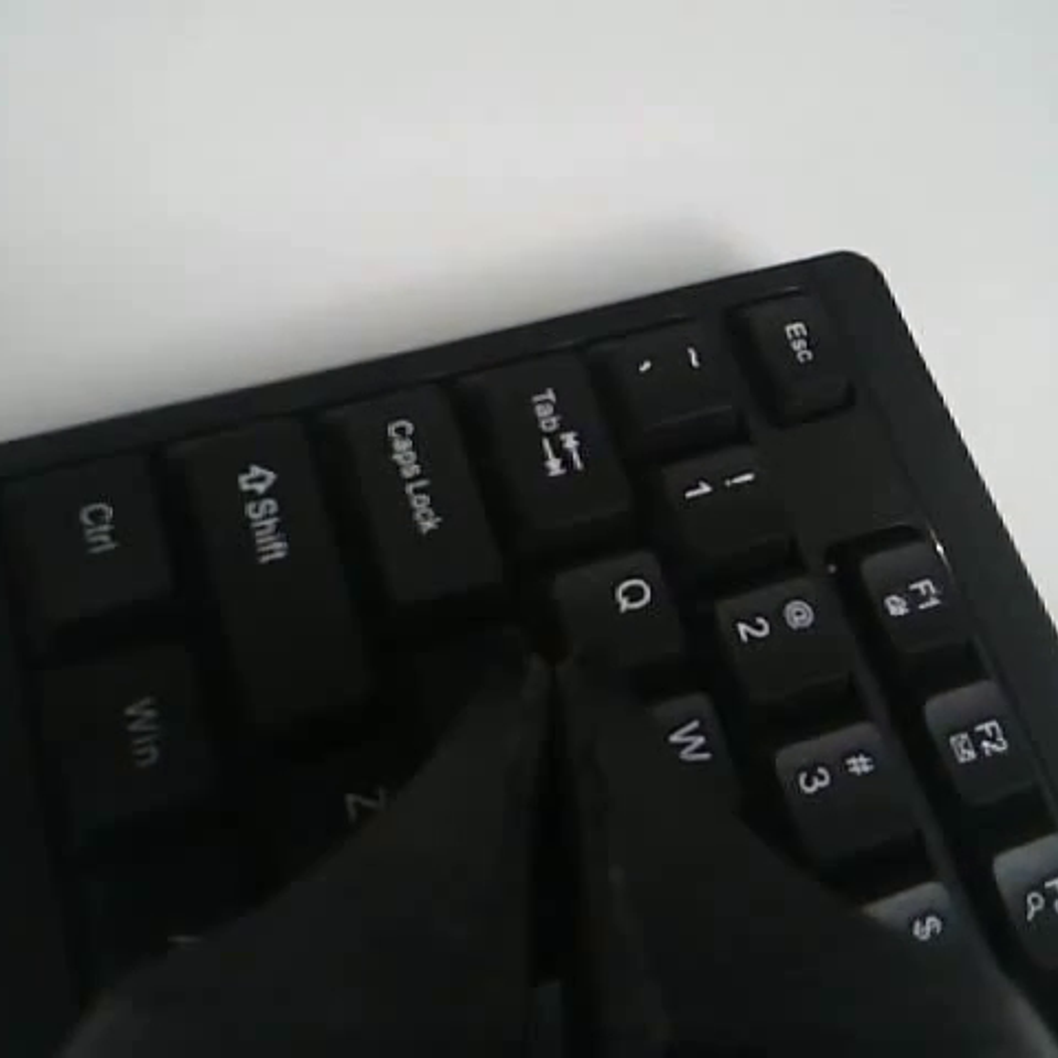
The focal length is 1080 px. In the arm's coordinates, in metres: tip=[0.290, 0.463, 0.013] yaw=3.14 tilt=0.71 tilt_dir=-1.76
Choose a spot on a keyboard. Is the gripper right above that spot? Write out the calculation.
Keyboard: at (382, 497)
Spot straight below the gripper: (516, 801)
Offset right in the image ≈ -0.020 m
Offset up in the image ≈ 0.035 m
Image right, in the arm's axes = (cos(yaw), sin(yaw)) = (cos(3.14), sin(3.14)) = (-1.000, 0.002)
Image up, in the arm's axes = (-sin(yaw), cos(yaw)) = (-0.002, -1.000)
Move = offset right × image right + offset up × image up = -0.020 × (-1.000, 0.002) + 0.035 × (-0.002, -1.000) = (0.020, -0.035) m
New position = tip + move = (0.290, 0.463) + (0.020, -0.035) = (0.310, 0.428) m
Distance to move = √(0.020² + (-0.035)²) = 0.040 m
Lined up (within 0.02 m)? 0.040 ≥ 0.02, so no
